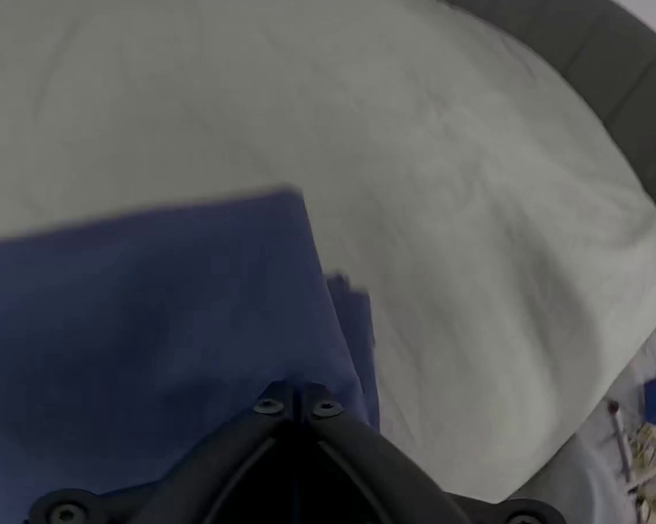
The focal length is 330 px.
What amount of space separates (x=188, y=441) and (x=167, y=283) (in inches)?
2.66

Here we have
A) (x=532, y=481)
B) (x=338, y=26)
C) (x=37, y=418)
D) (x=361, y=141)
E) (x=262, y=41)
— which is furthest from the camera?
(x=338, y=26)

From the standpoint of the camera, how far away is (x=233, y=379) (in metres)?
0.123

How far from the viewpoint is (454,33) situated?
1.560 feet

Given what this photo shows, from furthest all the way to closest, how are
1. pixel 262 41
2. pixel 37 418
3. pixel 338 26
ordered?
pixel 338 26 → pixel 262 41 → pixel 37 418

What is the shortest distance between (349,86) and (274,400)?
0.259m

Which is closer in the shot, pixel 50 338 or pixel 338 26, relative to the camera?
pixel 50 338

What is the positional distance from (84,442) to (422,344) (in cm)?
16.5

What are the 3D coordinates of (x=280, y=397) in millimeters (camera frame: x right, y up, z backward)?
(-14, -42, -97)

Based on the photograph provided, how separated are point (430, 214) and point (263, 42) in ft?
0.737

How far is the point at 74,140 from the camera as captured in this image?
0.150m

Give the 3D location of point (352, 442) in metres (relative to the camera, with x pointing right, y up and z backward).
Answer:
(0.006, -0.044, -0.074)

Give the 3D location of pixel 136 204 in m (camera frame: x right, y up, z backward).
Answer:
(-0.098, 0.029, -0.147)

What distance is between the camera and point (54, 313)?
111 millimetres

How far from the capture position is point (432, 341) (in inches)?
6.68

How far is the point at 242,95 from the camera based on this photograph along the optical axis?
0.214 metres

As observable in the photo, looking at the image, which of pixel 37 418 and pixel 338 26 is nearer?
pixel 37 418

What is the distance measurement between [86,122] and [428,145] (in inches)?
10.06

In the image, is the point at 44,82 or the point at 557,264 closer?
the point at 44,82

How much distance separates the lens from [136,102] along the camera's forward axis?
0.179 meters

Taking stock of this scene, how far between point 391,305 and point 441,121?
20.3cm

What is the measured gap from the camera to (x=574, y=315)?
0.218 m

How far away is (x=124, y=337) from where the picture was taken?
120 mm
